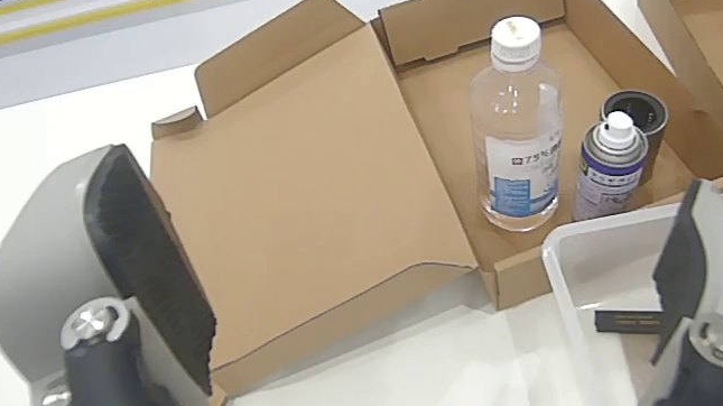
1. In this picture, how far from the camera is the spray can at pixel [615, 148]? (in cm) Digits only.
36.3
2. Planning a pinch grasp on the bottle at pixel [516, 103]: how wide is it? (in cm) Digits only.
6.0
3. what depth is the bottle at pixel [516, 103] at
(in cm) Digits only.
35.1
